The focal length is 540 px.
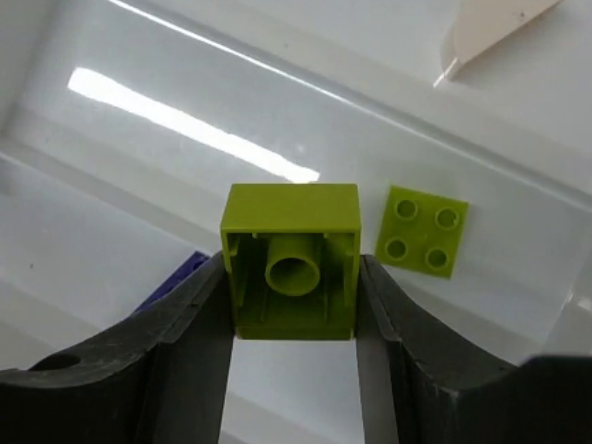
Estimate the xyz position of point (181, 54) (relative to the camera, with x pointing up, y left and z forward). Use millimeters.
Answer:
(74, 50, 235)

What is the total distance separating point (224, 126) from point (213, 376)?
0.142 m

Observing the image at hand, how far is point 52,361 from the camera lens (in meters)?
0.078

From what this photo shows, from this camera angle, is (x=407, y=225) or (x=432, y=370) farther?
(x=407, y=225)

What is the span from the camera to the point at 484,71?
22.0 cm

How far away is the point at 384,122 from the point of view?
0.227 m

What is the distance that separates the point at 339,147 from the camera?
23.1 cm

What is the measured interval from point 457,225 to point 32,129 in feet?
0.627

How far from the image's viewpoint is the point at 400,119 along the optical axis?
0.226 m

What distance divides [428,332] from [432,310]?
0.147 meters

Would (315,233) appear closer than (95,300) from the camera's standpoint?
Yes

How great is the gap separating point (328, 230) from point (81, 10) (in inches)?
7.25

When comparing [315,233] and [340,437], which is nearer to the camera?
[315,233]

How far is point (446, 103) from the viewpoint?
22.3 centimetres

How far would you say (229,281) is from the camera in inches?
5.17

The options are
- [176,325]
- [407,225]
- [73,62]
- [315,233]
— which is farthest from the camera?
[73,62]

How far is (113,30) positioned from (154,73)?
0.088ft

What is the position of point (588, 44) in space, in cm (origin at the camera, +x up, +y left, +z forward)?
(7.4, -12.2, 21.4)

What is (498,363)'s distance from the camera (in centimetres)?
7.6

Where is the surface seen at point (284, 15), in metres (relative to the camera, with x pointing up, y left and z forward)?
(0.089, 0.005, 0.228)

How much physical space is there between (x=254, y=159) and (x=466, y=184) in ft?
0.301

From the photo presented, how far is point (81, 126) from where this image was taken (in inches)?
9.56

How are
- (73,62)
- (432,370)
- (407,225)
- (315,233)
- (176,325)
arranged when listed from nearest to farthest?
(432,370) → (176,325) → (315,233) → (407,225) → (73,62)
